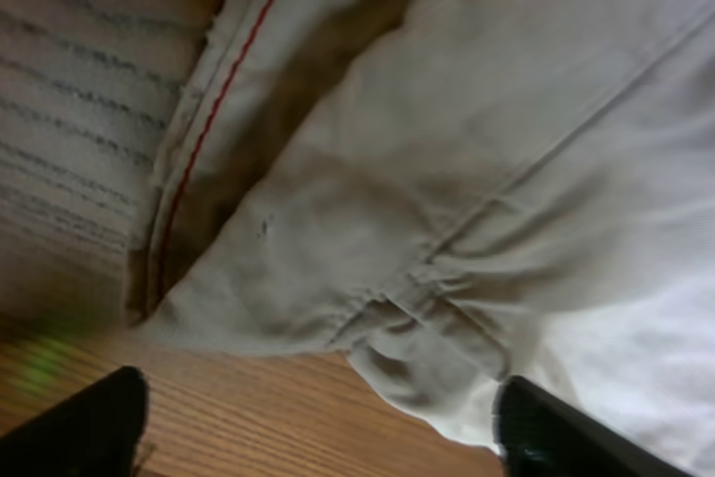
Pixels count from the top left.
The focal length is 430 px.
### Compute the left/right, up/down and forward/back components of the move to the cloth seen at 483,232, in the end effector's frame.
The TCP reaches the cloth seen at 483,232 after a tool-frame translation of 33 millimeters to the right, 36 millimeters up and 7 millimeters forward.

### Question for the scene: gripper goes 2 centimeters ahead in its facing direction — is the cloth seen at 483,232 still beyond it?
no

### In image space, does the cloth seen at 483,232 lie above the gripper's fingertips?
Yes.

